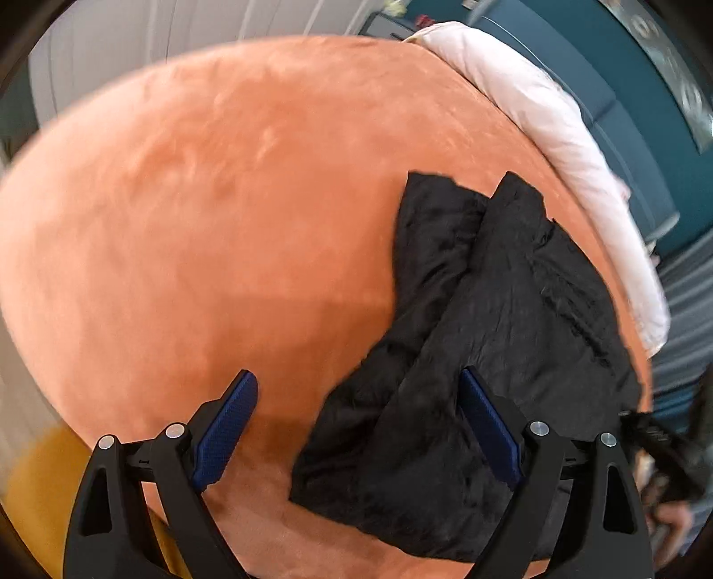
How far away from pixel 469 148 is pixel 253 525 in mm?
474

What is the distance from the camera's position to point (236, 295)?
0.13 metres

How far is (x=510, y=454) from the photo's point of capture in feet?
0.20

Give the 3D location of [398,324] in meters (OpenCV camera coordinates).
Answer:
(0.023, 0.015, 0.158)

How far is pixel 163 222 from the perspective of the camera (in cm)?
12.5

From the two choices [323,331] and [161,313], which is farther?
[323,331]

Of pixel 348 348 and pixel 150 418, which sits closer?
pixel 150 418

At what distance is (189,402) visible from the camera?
0.10 metres

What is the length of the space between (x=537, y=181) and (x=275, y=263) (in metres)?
0.60

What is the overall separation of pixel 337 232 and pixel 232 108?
0.498 feet

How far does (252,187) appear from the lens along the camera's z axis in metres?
0.16

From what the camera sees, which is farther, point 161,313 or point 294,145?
point 294,145

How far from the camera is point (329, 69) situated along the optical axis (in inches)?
10.49

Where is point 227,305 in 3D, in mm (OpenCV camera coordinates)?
(-67, 3, 130)

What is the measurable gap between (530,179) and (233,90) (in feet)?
1.80

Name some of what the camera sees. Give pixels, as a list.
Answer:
- jacket [490,338]

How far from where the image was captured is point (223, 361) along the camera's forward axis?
12.0 cm

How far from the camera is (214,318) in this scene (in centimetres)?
12.5
